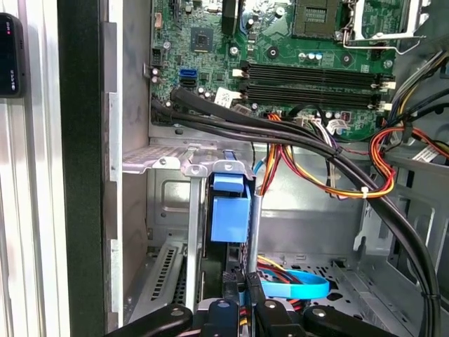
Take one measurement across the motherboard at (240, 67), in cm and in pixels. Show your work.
Actual size: about 24.2 cm
Edges: (152, 65), (392, 71)
Apparent size = sqrt((392 - 152)^2 + (71 - 65)^2) = 240 px
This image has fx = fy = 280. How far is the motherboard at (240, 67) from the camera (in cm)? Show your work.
Depth = focal length * actual size / apparent size = 280 * 24.2 / 240 = 28.2 cm
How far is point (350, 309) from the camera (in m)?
0.251
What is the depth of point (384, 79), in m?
0.268
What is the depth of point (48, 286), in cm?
33.4
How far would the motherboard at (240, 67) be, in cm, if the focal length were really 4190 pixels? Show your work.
Depth = focal length * actual size / apparent size = 4190 * 24.2 / 240 = 422.5 cm
